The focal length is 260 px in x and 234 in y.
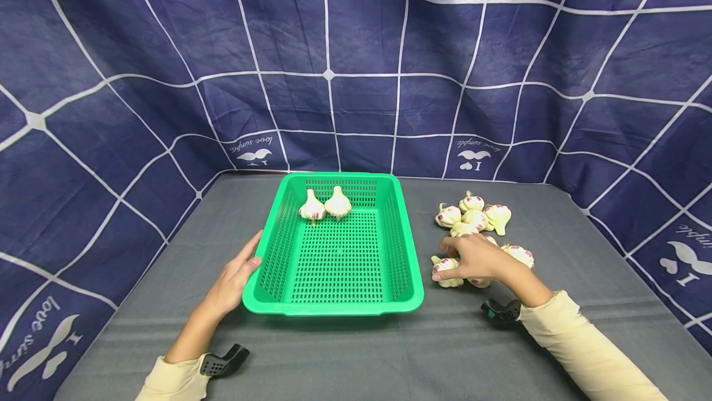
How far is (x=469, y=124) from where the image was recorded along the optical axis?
2.070 feet

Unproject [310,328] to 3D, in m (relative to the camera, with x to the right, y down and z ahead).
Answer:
(-0.086, 0.240, 0.433)

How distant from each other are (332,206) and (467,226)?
0.31m

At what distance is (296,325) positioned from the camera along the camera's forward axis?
43.7 cm

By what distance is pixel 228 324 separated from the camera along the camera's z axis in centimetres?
43.5

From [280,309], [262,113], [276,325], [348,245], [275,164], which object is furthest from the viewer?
[275,164]

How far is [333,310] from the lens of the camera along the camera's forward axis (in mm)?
358

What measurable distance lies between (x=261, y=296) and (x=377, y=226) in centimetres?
30.3

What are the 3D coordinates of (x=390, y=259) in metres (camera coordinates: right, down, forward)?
(0.060, 0.130, 0.507)

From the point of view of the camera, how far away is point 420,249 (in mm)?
576

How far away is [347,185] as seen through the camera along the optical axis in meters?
0.61

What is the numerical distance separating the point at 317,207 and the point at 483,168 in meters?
0.49

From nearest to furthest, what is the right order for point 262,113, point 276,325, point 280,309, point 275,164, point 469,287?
1. point 280,309
2. point 276,325
3. point 469,287
4. point 262,113
5. point 275,164

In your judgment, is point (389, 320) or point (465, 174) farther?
point (465, 174)

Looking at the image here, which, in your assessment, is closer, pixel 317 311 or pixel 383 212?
pixel 317 311

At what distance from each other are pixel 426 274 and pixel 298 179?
361 mm

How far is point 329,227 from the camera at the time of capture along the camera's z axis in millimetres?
599

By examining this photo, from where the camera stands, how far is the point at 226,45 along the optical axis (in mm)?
499

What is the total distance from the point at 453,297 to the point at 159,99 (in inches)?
27.00

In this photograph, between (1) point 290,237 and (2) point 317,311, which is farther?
(1) point 290,237

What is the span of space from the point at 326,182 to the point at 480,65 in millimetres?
412

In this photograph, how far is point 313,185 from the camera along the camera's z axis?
0.60 meters

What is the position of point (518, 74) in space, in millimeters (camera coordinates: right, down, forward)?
(340, -299, 549)
